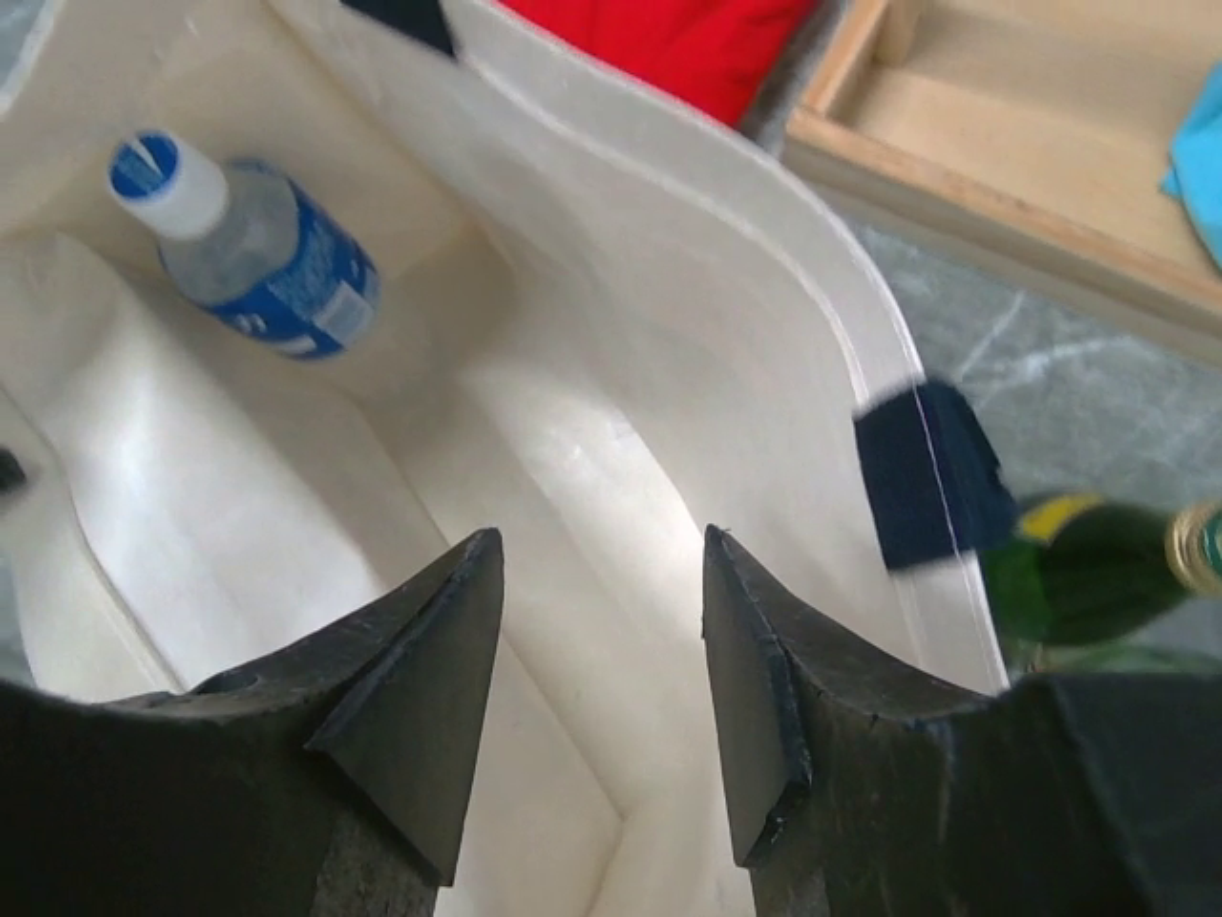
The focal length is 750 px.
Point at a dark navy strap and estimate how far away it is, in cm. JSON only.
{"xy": [930, 469], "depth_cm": 15.3}
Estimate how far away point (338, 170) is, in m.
0.323
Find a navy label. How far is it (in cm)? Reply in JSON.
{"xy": [308, 310], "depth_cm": 30.6}
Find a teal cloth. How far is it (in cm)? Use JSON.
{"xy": [1194, 180], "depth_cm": 39.9}
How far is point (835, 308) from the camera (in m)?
0.180
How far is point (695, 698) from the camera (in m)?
0.386
